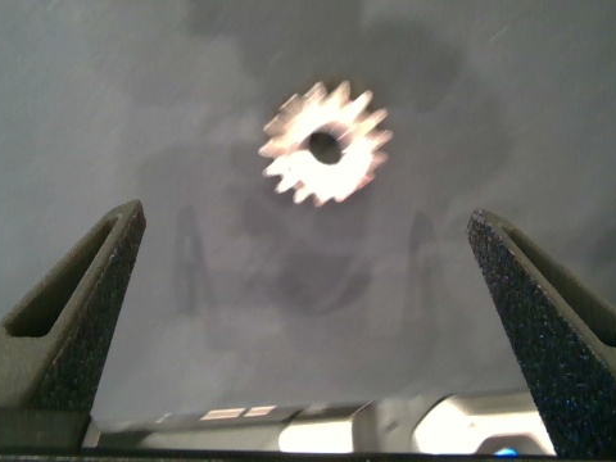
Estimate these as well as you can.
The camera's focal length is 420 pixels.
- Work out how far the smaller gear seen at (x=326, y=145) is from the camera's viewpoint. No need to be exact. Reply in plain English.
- Somewhere near 15 centimeters.
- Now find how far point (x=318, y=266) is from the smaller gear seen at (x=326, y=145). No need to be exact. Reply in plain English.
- Best guess: 7 centimeters.
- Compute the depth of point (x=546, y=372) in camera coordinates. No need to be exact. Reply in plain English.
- The depth is 9 centimeters.
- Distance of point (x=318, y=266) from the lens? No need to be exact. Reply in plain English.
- Maybe 20 centimeters.
